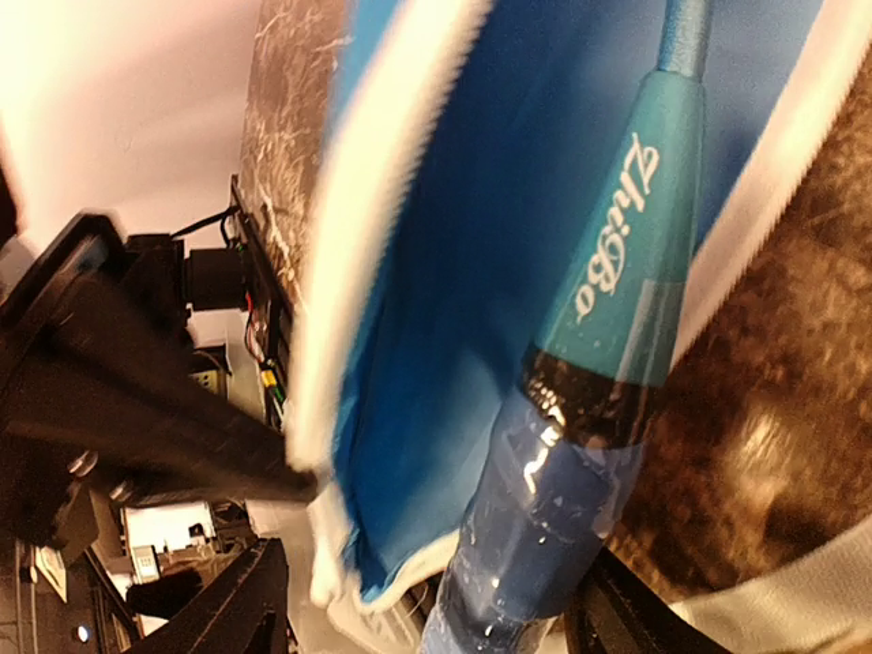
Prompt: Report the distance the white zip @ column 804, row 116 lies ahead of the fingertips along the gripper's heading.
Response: 6 millimetres

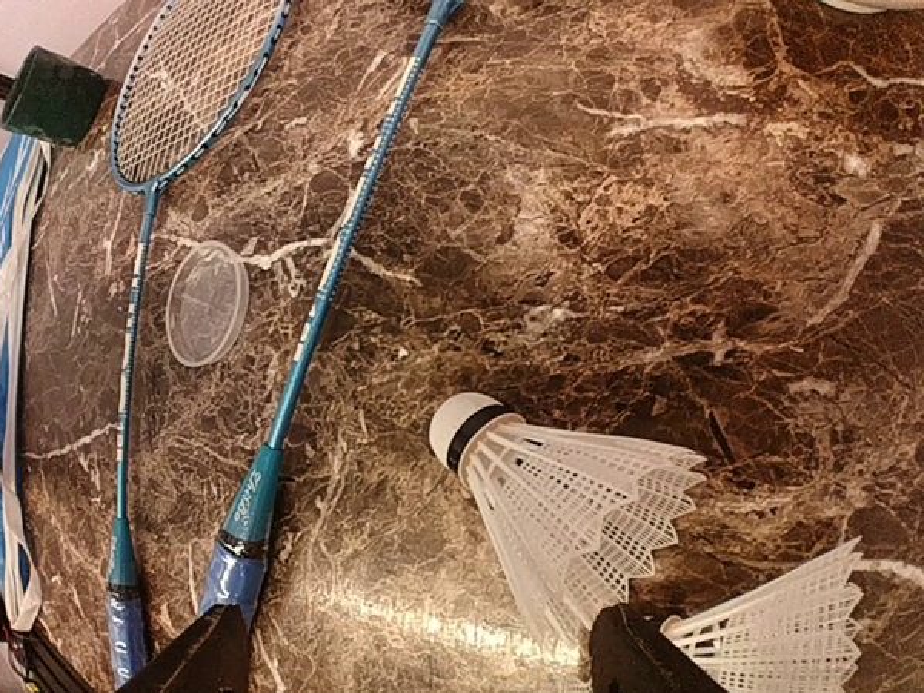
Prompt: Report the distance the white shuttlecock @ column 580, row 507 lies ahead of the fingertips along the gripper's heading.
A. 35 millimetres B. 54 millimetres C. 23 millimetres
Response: B

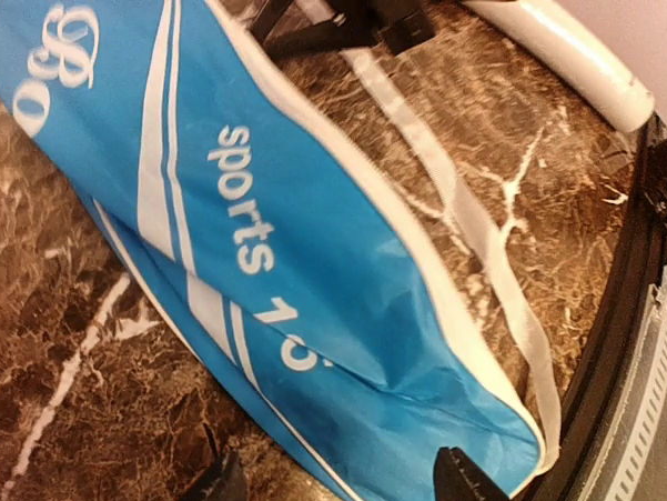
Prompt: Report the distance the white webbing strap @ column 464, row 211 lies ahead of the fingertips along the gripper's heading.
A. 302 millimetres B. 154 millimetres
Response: B

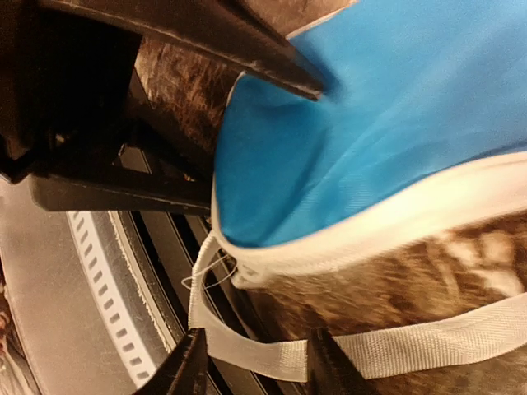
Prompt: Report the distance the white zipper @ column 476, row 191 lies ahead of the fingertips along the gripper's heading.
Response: 5 millimetres

